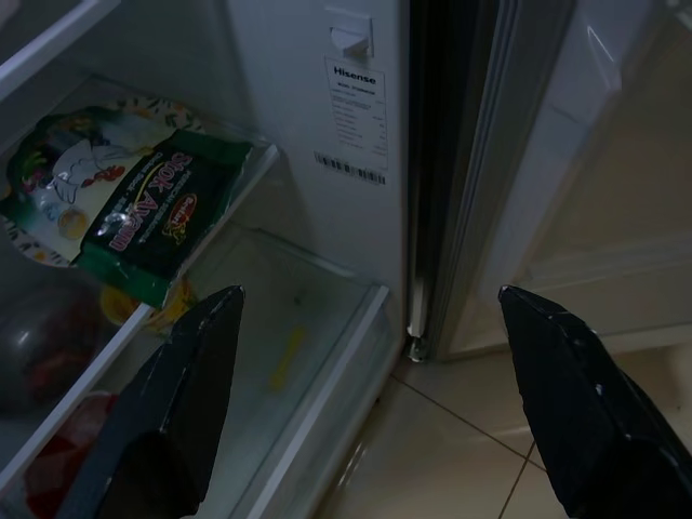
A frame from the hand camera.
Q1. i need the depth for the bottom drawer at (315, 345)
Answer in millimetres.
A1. 636 mm

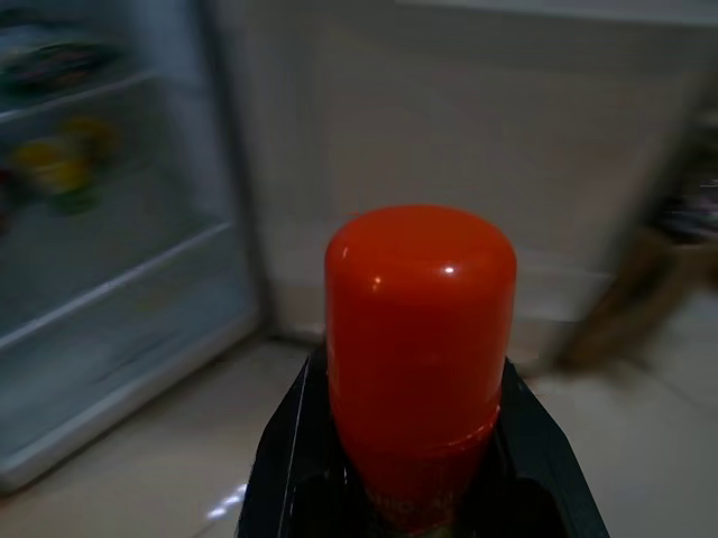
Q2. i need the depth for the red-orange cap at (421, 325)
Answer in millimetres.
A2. 58 mm

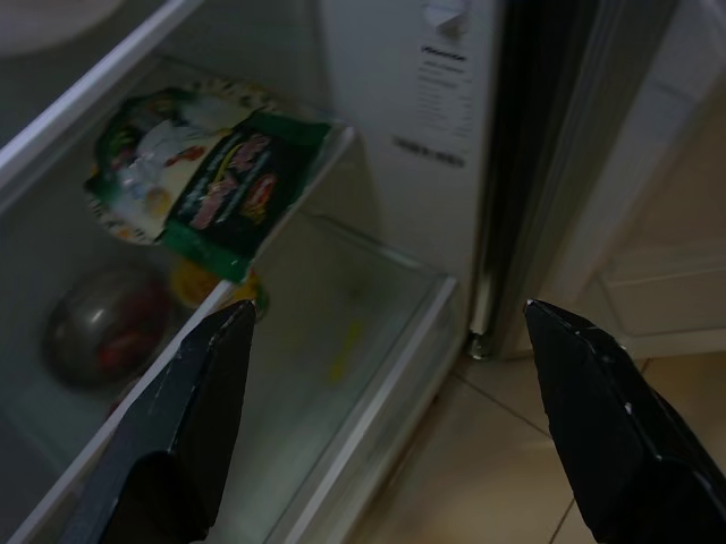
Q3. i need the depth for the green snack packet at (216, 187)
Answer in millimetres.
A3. 437 mm

